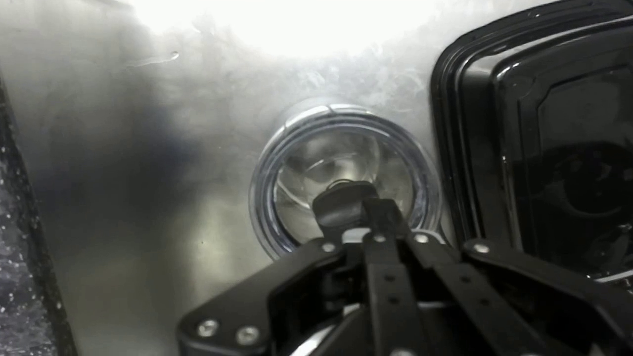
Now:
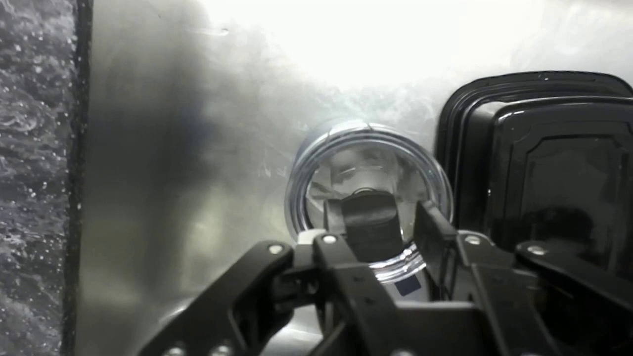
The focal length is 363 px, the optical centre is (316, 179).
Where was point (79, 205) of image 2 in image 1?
[59, 305]
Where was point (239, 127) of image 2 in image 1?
[219, 153]
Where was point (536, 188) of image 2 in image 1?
[554, 141]
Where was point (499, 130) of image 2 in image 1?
[500, 89]
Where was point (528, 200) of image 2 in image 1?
[548, 156]
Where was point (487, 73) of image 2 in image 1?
[470, 26]
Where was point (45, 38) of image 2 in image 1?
out of view
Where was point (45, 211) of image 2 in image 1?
[22, 323]
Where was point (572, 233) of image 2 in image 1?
[603, 179]
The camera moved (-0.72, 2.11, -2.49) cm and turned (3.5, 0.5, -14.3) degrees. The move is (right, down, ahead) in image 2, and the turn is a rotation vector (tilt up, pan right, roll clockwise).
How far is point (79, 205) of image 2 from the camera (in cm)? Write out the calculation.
In image 1: (59, 305)
Lens distortion: small
Without the rotation = (59, 305) rotated by (-3.5, -0.5, 14.3) degrees = (23, 261)
Parallax in x = 23 - 79 = -56 px
Pixels from centre = 23 - 316 = -293 px
Depth = (focal length * move right - pixels from centre * move ahead) / parallax = (363 * (-0.72) - (-293) * (-2.49)) / (-56) = (-261.36 - 729.57) / (-56) = -990.93 / (-56) = 17.7 cm
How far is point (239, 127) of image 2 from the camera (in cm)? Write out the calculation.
In image 1: (219, 153)
Lens distortion: small
Without the rotation = (219, 153) rotated by (-3.5, -0.5, 14.3) degrees = (223, 151)
Parallax in y = 151 - 127 = 24 px
Pixels from centre = 151 - 179 = -28 px
Depth = (focal length * move down - pixels from centre * move ahead) / parallax = (363 * 2.11 - (-28) * (-2.49)) / 24 = (765.93 - 69.72) / 24 = 696.21 / 24 = 29.0 cm
